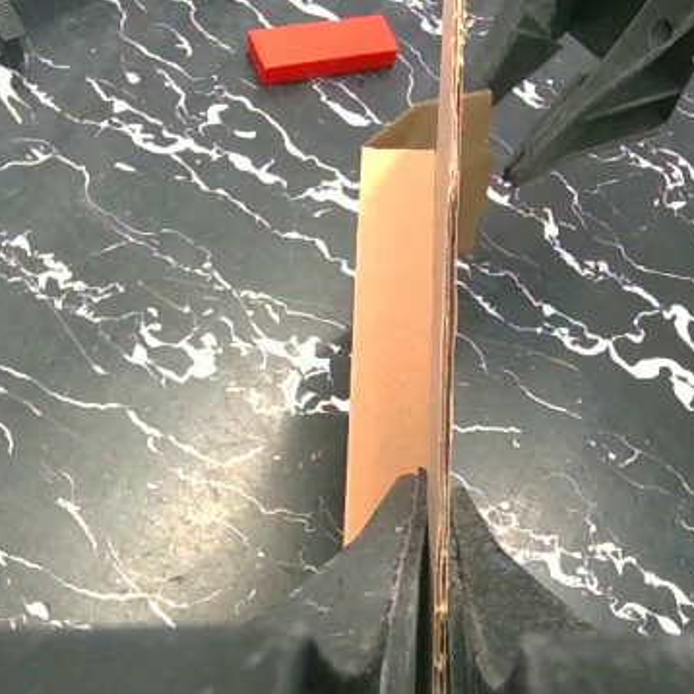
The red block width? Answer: about 0.031m
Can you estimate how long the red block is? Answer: about 0.088m
